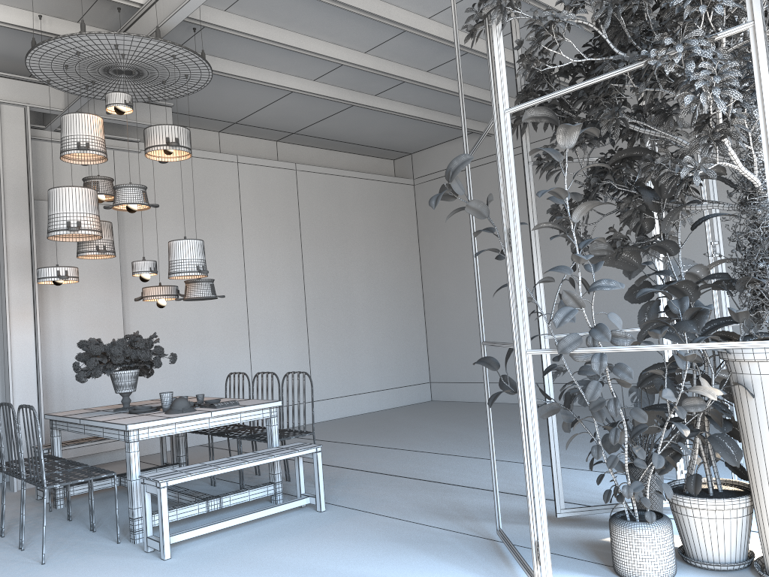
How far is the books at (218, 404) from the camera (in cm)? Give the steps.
Edge pixels: (199, 405), (239, 405)
Real size ≈ 31.0 cm
Size in the image = 239 - 199 = 40 px
Focal length ≈ 670 px
Depth = focal length · real size / size in the image = 670 · 31.0 / 40 = 519.2 cm
